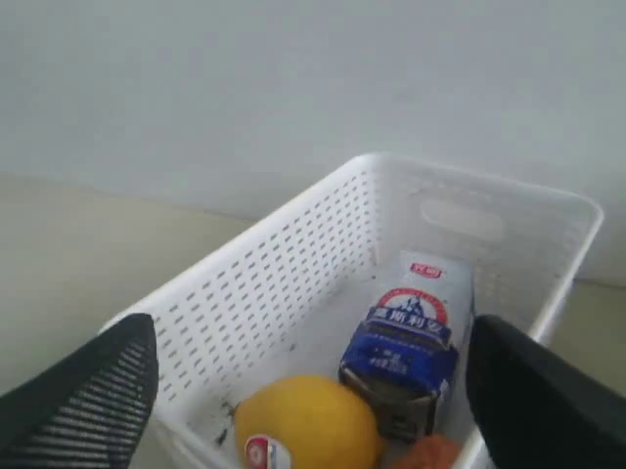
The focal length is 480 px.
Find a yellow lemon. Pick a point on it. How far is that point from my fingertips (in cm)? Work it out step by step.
Where the fingertips would meet: at (309, 342), depth ≈ 12.0 cm
Yellow lemon: at (308, 421), depth ≈ 19.8 cm
Ahead = object depth - fingertip depth = 19.8 - 12.0 = 7.8 cm
Right of the fingertips ≈ -0.1 cm
Down from the fingertips ≈ 5.3 cm
Straight-line distance = √(ahead² + right² + down²) = √(7.8² + (-0.1)² + 5.3²) = 9.4 cm
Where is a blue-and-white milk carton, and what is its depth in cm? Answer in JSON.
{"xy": [406, 342], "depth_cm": 22.8}
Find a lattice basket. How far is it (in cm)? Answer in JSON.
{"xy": [285, 283], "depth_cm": 28.4}
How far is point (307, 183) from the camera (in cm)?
38.4
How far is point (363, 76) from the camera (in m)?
0.32
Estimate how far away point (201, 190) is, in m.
0.44
